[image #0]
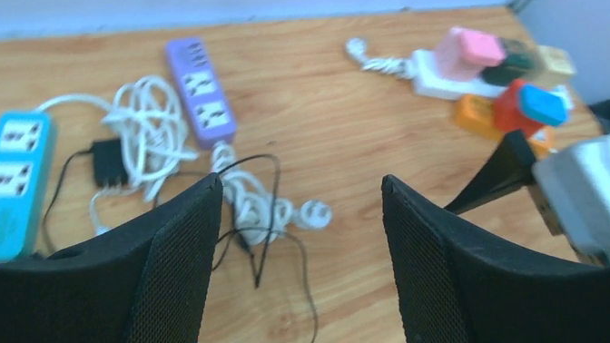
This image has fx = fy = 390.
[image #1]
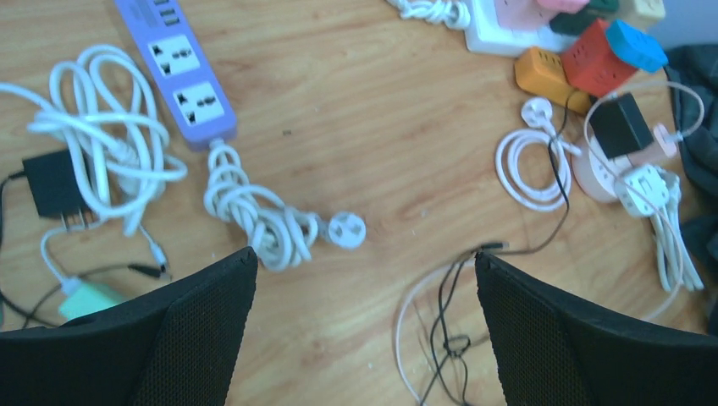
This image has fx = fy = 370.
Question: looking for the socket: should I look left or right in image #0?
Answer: Left

